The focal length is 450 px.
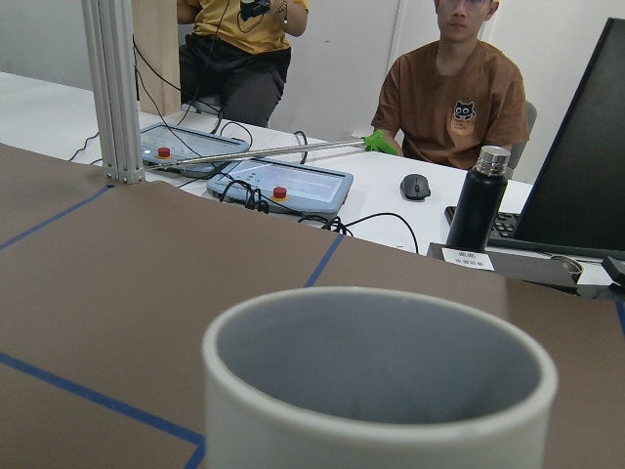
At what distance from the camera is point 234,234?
688mm

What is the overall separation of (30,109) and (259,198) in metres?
0.92

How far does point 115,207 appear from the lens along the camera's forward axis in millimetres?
721

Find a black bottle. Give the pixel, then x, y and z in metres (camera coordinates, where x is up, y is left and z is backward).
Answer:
(478, 210), at (0.039, -0.287, -0.790)

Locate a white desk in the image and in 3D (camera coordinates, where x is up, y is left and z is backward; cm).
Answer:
(394,207), at (5.9, -18.7, -105.2)

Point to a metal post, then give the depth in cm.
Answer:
(115, 87), 70.5 cm

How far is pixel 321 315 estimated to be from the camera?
0.15 metres

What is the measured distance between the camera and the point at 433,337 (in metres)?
0.14

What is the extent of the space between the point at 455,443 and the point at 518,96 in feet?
5.22

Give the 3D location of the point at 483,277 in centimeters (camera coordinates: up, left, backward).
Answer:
(-6.5, -24.5, -65.2)

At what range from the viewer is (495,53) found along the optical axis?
147.8 centimetres

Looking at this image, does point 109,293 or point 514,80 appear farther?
point 514,80

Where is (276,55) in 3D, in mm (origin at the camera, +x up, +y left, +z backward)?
(695, 144, -1767)

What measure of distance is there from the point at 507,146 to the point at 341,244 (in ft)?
3.43

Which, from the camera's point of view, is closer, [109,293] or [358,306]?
[358,306]

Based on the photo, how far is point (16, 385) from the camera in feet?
1.38

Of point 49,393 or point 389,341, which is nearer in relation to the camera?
point 389,341

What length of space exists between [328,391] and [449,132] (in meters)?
1.52

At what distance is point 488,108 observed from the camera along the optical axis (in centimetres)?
149.2

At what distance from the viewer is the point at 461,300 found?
60.1 cm
